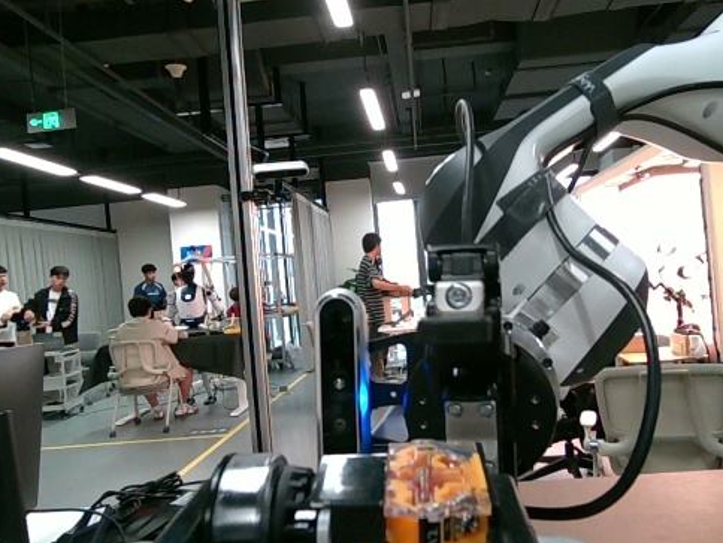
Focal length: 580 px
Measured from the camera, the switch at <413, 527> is twelve centimetres away.
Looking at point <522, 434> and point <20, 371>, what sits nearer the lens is point <522, 434>.
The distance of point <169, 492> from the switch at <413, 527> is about one hundred twenty-nine centimetres.
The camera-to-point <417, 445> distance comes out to fifteen centimetres.
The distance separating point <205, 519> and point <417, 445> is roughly six centimetres.
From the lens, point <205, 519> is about thirteen centimetres away.
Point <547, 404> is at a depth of thirty centimetres.
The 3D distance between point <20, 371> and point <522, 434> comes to one hundred six centimetres.
